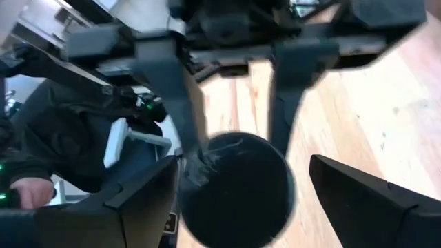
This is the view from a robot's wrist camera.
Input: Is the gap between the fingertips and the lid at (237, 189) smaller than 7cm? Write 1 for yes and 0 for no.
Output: 1
